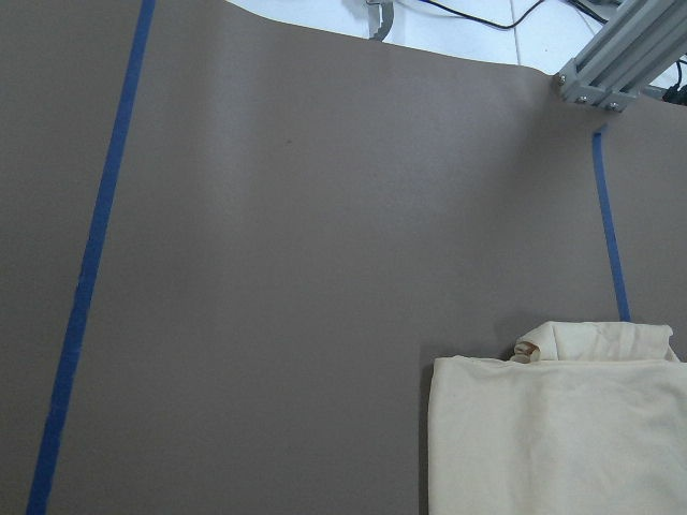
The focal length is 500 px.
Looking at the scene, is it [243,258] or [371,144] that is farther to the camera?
[371,144]

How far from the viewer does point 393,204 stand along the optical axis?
38.3 centimetres

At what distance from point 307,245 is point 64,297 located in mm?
156

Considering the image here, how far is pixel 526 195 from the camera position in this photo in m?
0.417

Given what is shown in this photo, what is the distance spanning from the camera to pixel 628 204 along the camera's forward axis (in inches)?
17.34

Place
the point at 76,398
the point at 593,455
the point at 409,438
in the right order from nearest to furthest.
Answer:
the point at 76,398 → the point at 409,438 → the point at 593,455

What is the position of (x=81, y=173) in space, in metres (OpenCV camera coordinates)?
(-0.175, -0.058, 0.333)

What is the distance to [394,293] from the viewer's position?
14.10 inches

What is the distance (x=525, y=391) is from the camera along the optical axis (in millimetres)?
354

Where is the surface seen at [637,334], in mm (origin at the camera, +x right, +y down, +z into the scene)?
(229, 58, 389)

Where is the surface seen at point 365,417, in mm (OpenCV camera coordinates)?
(14, 102, 323)

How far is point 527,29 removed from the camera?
0.646 m

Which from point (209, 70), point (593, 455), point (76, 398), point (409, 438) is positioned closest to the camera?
point (76, 398)

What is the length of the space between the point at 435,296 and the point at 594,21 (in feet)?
1.811

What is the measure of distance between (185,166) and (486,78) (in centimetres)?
27.8

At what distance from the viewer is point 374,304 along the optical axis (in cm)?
35.2

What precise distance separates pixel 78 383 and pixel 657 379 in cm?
40.5

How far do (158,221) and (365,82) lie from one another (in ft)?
0.674

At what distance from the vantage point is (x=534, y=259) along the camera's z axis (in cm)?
39.7

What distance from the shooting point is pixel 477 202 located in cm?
40.3

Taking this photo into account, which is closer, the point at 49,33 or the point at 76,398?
the point at 76,398

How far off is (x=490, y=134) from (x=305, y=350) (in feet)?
0.812
